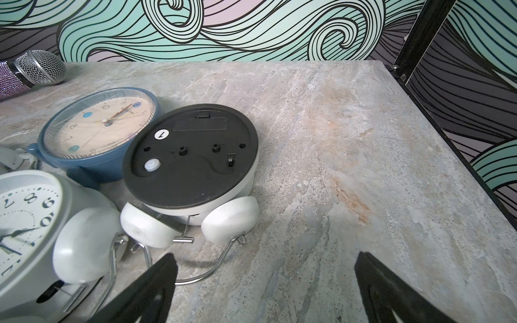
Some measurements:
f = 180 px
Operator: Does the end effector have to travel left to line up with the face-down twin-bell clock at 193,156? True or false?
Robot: true
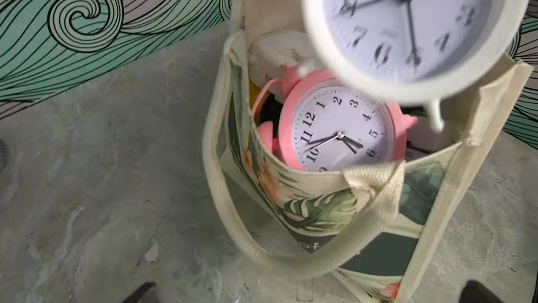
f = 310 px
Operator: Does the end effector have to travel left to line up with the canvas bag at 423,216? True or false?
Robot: false
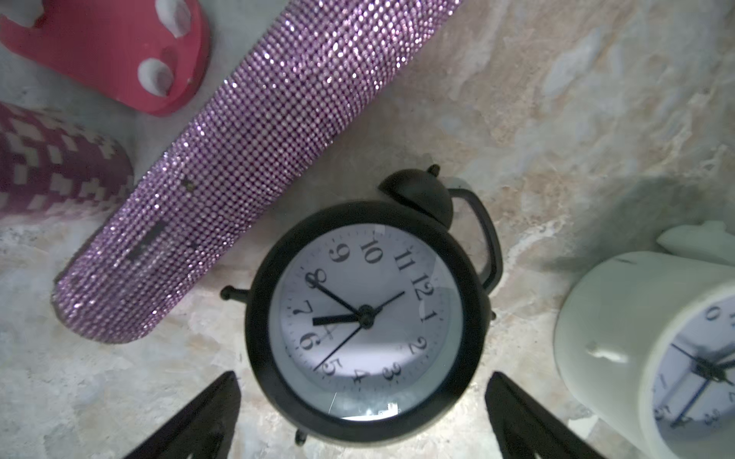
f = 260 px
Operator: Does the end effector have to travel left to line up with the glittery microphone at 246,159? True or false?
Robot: true
